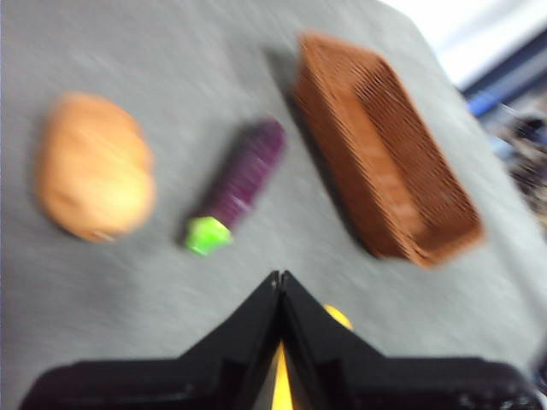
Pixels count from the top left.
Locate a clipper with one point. I can't answer that: there isn't a clipper in the photo.
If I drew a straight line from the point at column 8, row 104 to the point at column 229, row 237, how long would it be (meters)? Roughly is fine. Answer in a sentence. Between the point at column 8, row 104 and the point at column 229, row 237, the distance is 0.18 m.
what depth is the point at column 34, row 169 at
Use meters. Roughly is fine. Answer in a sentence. The point at column 34, row 169 is at a depth of 0.25 m.
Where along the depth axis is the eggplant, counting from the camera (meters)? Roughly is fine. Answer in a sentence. The distance from the camera to the eggplant is 0.31 m.
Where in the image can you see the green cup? This image doesn't seem to have a green cup in it.
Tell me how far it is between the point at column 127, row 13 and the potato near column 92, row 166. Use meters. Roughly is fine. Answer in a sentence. The distance from the point at column 127, row 13 to the potato near column 92, row 166 is 0.23 m.
